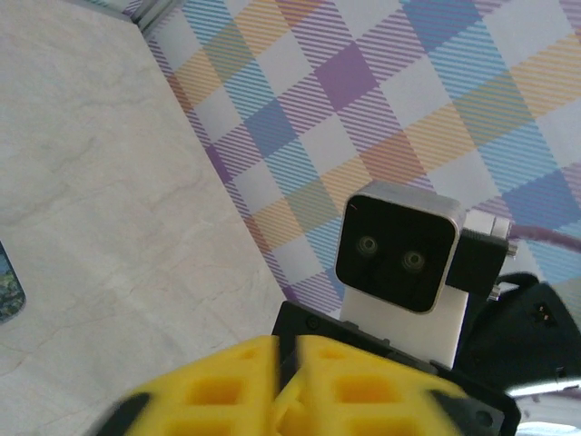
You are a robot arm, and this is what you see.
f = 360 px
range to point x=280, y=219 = 75.7 centimetres
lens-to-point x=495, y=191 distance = 59.5 centimetres
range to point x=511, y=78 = 54.9 centimetres
